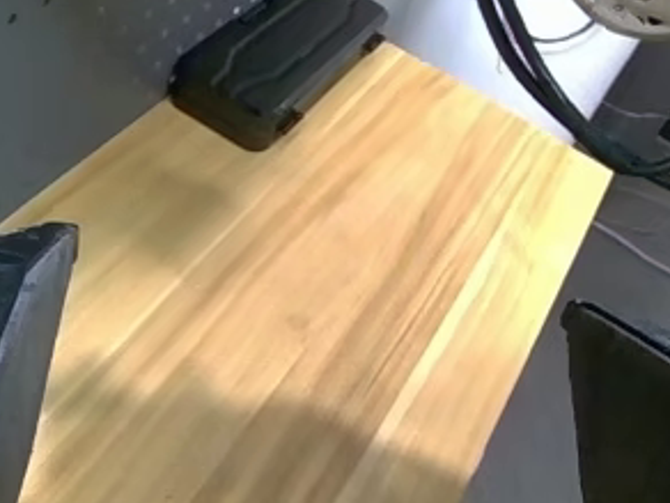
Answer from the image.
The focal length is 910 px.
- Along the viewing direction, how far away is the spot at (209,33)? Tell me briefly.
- Looks like 61.1 cm.
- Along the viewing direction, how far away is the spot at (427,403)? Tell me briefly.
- Looks like 50.9 cm.
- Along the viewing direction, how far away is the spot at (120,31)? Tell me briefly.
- Looks like 49.2 cm.
